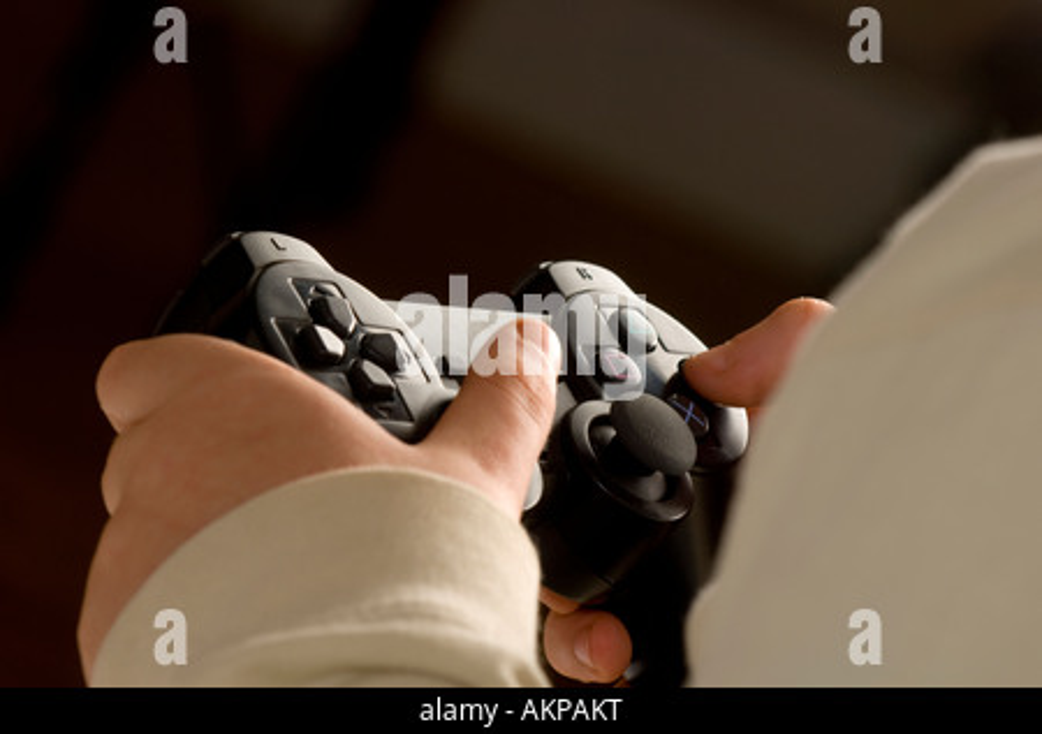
Along the camera's viewing axis, the controller analog stick @ 649,438 is forty-seven centimetres out.
The physical width of the controller analog stick @ 649,438 comes out to two centimetres.
